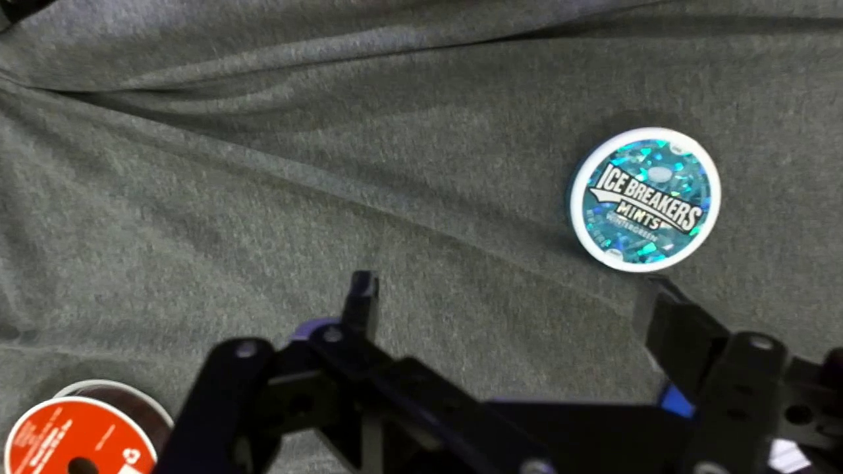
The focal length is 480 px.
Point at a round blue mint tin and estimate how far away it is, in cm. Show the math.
Location: (645, 188)
Opposite edges: (574, 229), (716, 170)
Apparent size = √((716 − 574)² + (229 − 170)²) = 154 px
Real size ≈ 8.3 cm
Depth = focal length × real size / apparent size = 480 × 8.3 / 154 = 25.9 cm
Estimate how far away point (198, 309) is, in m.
0.31
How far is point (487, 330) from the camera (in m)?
0.31
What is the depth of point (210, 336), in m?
0.32
